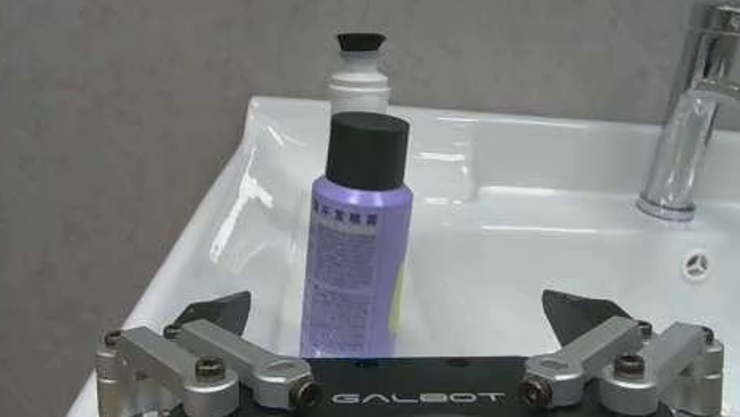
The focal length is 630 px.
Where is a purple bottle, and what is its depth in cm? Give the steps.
Position in the image: (360, 202)
Opposite edges: (308, 232), (407, 239)
Size in pixels = √((407 − 308)² + (239 − 232)²) = 99 px
True size ≈ 4.2 cm
Depth = focal length × true size ÷ size in pixels = 630 × 4.2 ÷ 99 = 26.7 cm
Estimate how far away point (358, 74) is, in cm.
39.1
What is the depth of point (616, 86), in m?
0.616
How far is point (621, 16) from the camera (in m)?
0.598
